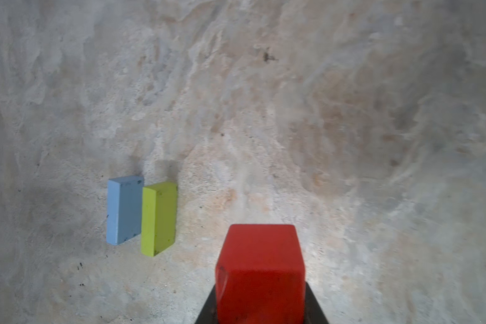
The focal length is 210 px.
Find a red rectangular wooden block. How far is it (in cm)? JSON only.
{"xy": [262, 281], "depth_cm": 6.8}
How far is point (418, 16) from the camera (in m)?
0.14
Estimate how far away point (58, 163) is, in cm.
25.7
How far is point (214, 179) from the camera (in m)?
0.20
